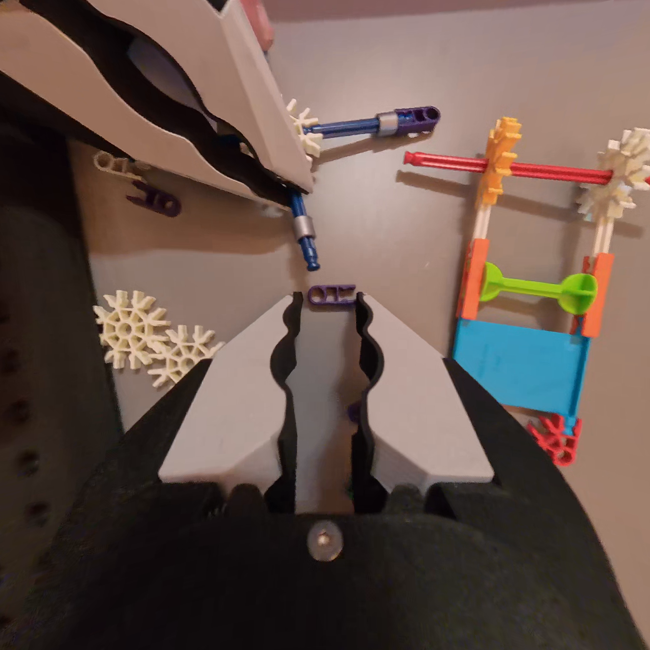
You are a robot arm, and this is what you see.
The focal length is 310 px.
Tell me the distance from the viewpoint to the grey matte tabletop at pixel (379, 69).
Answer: about 15.9 cm
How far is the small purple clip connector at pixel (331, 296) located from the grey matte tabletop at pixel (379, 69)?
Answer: about 11.9 cm
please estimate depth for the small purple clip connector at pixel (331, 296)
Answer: about 15.5 cm
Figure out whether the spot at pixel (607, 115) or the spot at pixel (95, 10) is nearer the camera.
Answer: the spot at pixel (95, 10)
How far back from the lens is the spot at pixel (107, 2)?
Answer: about 8.1 cm
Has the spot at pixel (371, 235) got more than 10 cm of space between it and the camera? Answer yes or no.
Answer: yes
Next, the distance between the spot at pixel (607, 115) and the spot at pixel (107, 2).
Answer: about 21.9 cm
